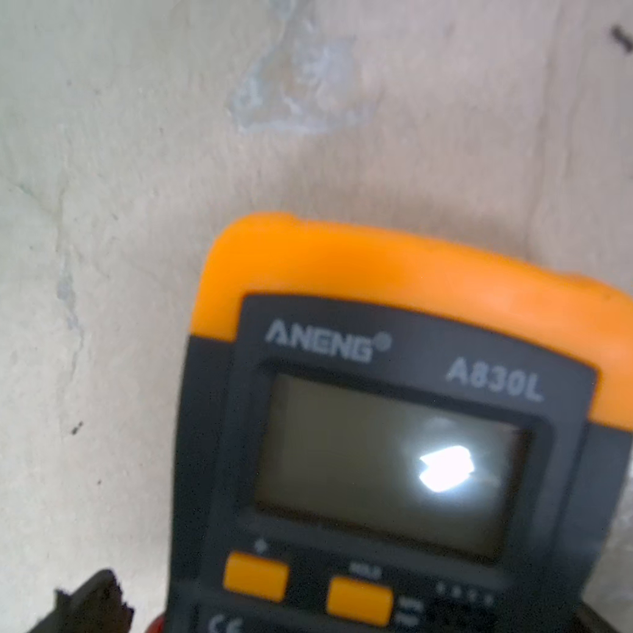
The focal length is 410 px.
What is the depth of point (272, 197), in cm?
9.8
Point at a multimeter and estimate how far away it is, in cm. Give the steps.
Position in the image: (422, 613)
Endpoints: (175, 463), (606, 532)
Apparent size = sqrt((606 - 175)**2 + (532 - 463)**2) = 436 px
True size ~ 7.1 cm
Depth = focal length * true size / apparent size = 410 * 7.1 / 436 = 6.7 cm
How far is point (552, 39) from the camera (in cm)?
7.9
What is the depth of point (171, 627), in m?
0.073
